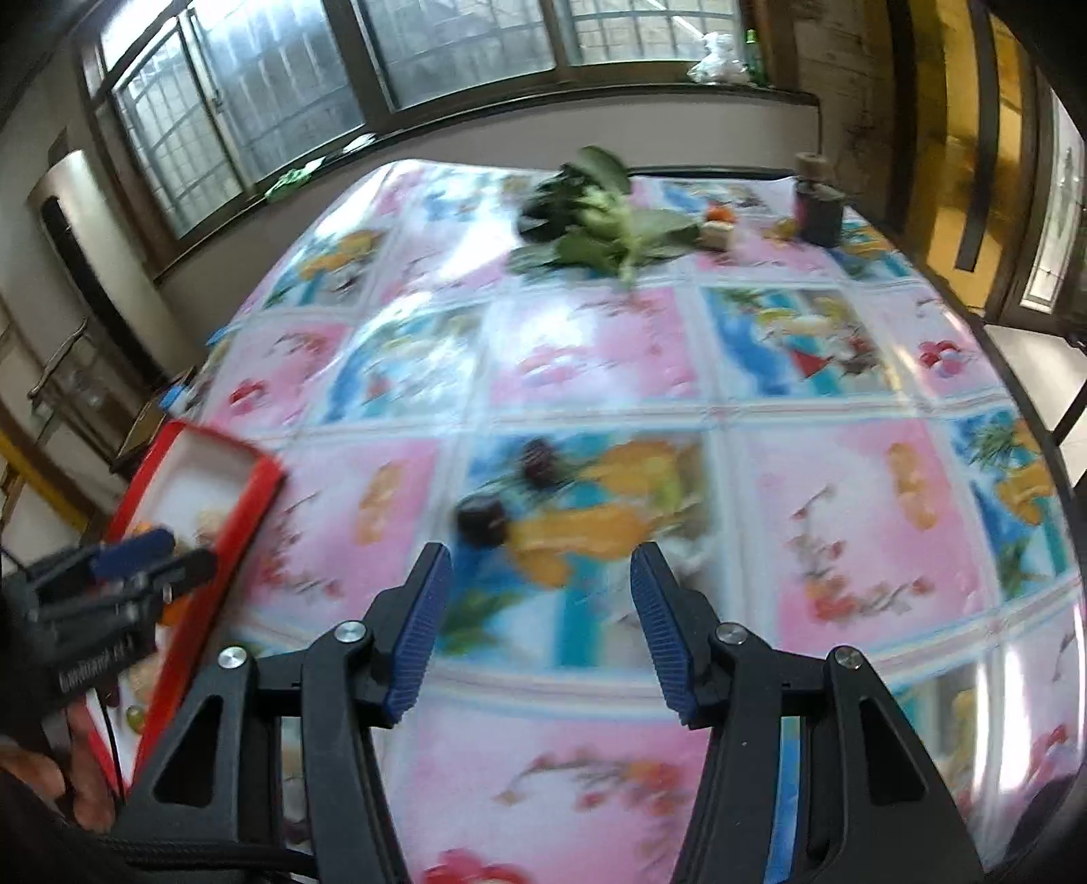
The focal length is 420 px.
Let's figure out how wide the dark round blob @ (x=483, y=521) is. In millimetres, please. Roughly is fine. Just the number.
25
Who's farther from the camera here, the dark round blob @ (x=483, y=521) or the dark cup @ (x=823, y=211)?
dark cup
need distance the dark cup @ (x=823, y=211) to the tray @ (x=204, y=476)
In millimetres, please. Roughly is fine. Just the number.
615
What's the range from the camera to the tray @ (x=204, y=476)? In millimetres, please. Roughly is fine. Just the number.
277
